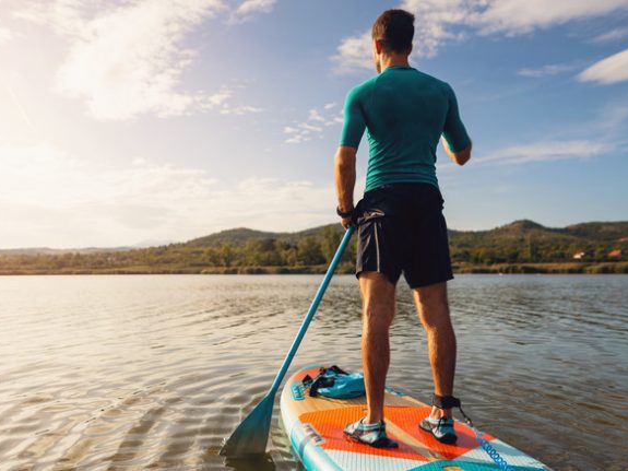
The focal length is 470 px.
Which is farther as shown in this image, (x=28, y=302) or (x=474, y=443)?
(x=28, y=302)

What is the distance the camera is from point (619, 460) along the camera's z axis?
4.79 metres

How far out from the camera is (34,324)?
16783mm

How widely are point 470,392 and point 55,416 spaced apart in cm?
596

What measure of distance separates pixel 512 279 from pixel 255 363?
234 ft

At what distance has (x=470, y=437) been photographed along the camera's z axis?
4.22 metres

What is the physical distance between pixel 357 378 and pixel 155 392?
133 inches

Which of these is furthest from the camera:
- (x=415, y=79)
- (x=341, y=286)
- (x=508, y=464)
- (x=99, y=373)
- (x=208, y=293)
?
(x=341, y=286)

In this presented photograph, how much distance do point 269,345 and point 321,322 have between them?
5.36 m

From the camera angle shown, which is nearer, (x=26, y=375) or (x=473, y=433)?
(x=473, y=433)

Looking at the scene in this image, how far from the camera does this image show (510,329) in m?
15.4

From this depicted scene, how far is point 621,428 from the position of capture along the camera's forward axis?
19.0 ft

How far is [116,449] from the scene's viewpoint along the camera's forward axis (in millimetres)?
4752

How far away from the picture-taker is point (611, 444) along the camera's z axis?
5.25 metres

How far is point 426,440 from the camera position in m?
4.15

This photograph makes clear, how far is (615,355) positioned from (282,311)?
13.5 metres

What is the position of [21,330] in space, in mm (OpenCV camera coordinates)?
(-9637, 3131, 14904)

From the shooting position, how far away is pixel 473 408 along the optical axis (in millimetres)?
6571

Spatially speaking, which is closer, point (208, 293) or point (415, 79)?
point (415, 79)

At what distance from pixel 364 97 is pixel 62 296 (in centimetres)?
3452

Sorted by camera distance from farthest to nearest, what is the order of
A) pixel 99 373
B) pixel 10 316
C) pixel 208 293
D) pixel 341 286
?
pixel 341 286 → pixel 208 293 → pixel 10 316 → pixel 99 373

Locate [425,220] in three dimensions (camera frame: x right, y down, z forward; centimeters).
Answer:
(99, -14, 423)

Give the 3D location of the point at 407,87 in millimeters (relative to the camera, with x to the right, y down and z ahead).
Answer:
(836, -1319, 4238)
